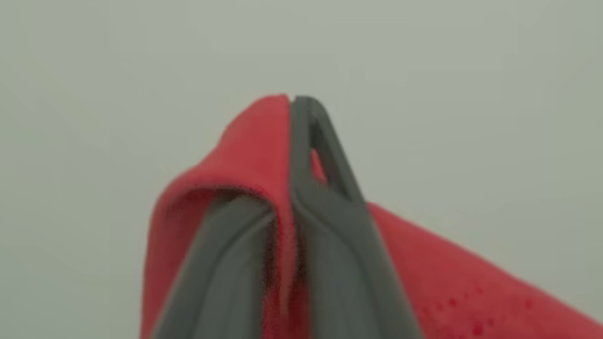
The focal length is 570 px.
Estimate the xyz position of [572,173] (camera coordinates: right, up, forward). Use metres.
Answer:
(0.207, -0.002, 0.462)

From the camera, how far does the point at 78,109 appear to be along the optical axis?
43.6cm

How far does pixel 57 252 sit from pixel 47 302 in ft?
0.151

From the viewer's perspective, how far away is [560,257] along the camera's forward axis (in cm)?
48.4

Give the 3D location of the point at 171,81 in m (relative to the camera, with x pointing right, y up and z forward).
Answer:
(-0.100, 0.067, 0.432)

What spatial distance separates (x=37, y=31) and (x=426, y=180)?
0.321m

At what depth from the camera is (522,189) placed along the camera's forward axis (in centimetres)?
46.5

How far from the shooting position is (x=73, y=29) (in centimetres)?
41.8

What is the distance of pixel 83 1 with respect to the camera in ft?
1.350

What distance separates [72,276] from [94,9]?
0.219 meters

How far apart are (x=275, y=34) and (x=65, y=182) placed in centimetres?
20.5

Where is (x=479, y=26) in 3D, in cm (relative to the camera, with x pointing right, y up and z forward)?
(13.0, 10.5, 42.2)

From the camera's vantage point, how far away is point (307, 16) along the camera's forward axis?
41.7 cm

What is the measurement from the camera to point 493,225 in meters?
0.473

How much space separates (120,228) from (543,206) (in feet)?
1.098

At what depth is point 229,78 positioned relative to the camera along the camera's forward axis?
43.2 cm

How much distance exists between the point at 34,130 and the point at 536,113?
386 millimetres

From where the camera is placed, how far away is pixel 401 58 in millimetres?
428
